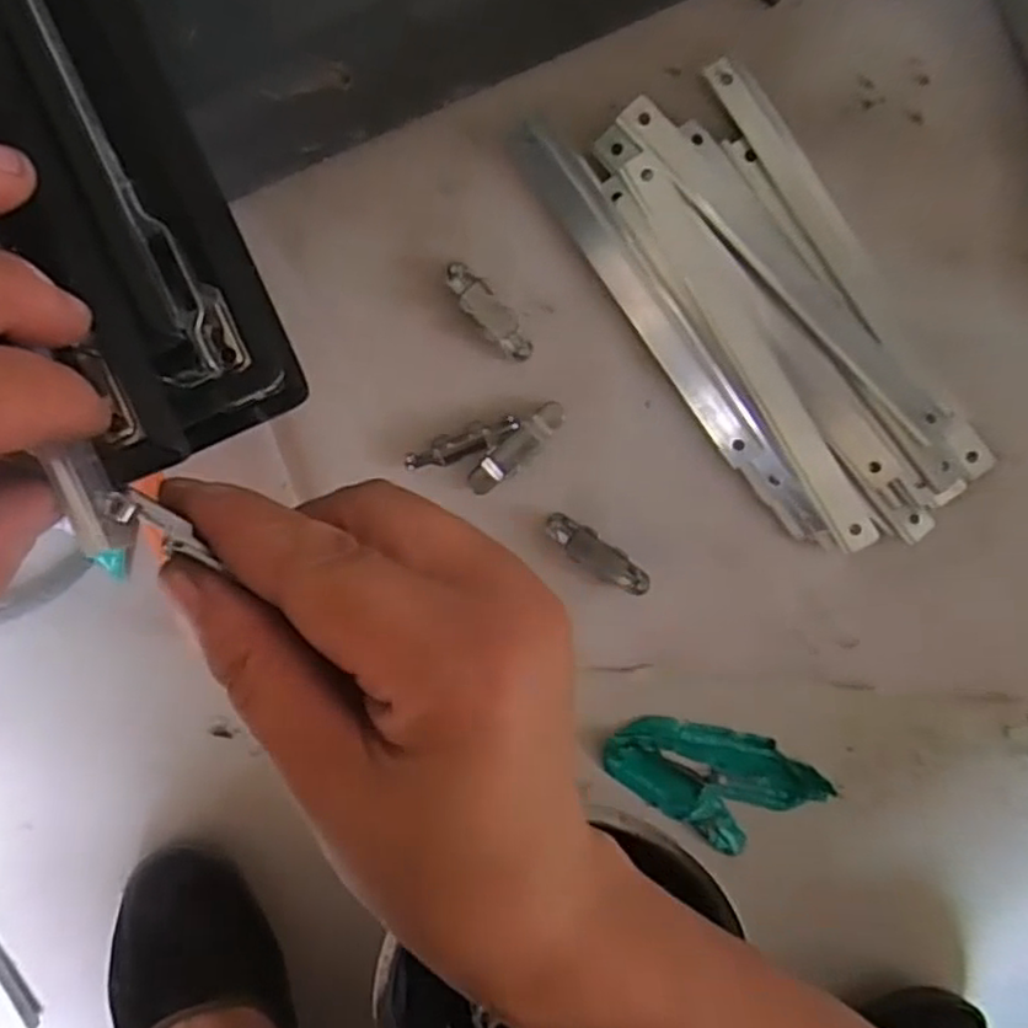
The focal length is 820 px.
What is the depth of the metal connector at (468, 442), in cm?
41.8
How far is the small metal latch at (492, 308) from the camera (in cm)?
41.8
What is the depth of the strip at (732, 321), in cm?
40.7
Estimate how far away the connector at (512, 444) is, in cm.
41.9
